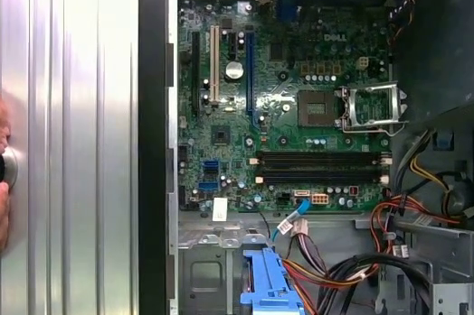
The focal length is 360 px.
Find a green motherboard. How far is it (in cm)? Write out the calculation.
Position in the image: (265, 145)
Edge pixels: (284, 19), (284, 208)
Apparent size = 208 - 19 = 189 px
Real size: about 22.0 cm
Depth = focal length * real size / apparent size = 360 * 22.0 / 189 = 41.9 cm
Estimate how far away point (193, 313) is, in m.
0.418
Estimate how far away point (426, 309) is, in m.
0.346
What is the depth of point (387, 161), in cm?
39.7
